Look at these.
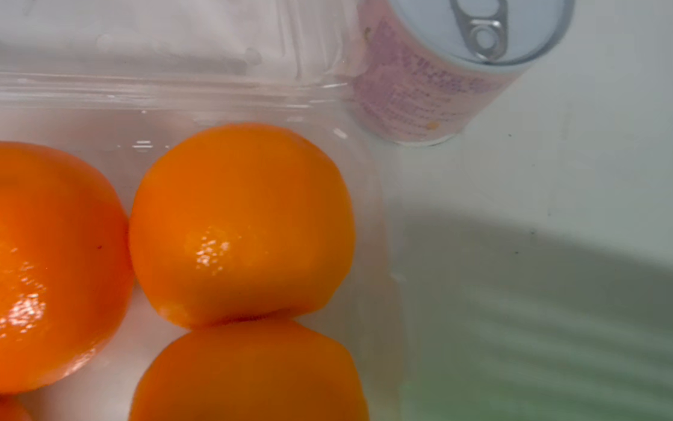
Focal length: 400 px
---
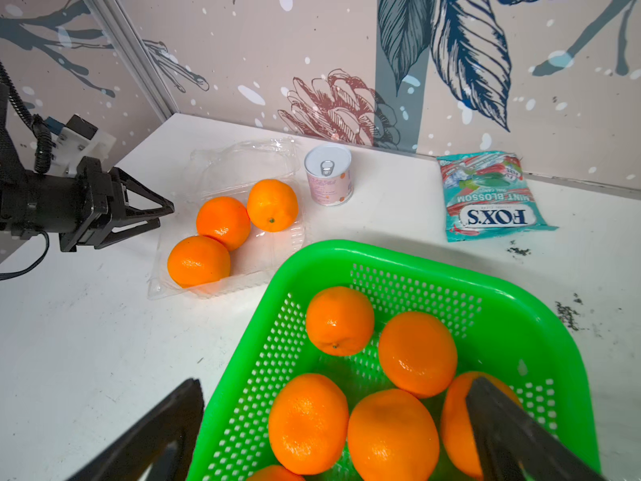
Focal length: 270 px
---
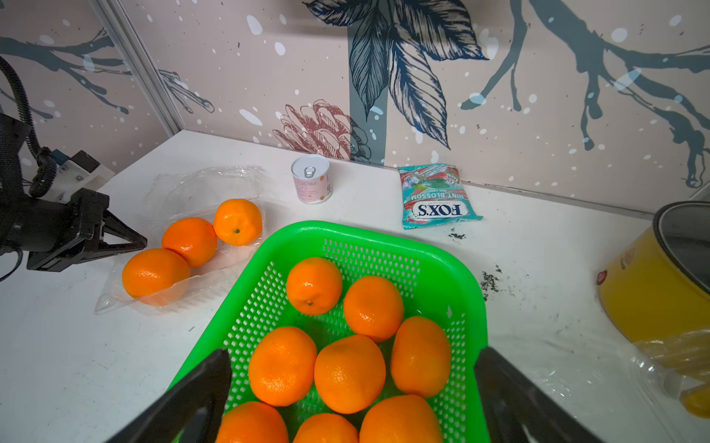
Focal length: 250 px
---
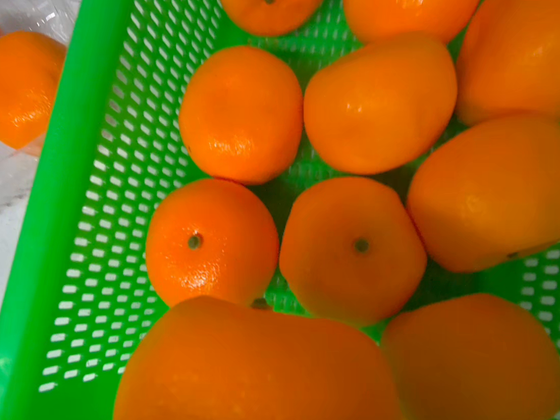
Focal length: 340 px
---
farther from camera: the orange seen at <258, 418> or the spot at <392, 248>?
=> The spot at <392, 248>.
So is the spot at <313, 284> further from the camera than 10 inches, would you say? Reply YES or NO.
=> NO.
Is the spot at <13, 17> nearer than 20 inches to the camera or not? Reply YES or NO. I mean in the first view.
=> YES.
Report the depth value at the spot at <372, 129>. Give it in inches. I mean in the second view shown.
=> ~20.8 inches.
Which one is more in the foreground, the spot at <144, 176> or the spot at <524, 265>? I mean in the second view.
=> The spot at <524, 265>.
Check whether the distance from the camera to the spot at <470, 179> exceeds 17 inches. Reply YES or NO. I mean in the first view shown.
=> NO.
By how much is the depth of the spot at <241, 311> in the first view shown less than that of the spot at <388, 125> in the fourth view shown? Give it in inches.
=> 2.3 inches.
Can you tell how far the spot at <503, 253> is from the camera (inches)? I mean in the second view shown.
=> ~14.0 inches.
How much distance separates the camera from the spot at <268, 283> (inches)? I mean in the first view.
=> ~4.4 inches.
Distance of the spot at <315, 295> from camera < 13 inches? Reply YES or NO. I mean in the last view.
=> YES.
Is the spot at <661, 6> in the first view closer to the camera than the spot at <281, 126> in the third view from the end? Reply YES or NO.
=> YES.
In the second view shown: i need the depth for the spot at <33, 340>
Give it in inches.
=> ~15.5 inches.
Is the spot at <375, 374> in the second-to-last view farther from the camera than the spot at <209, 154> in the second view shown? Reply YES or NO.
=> NO.
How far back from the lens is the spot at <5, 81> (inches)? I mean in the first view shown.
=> ~6.6 inches.
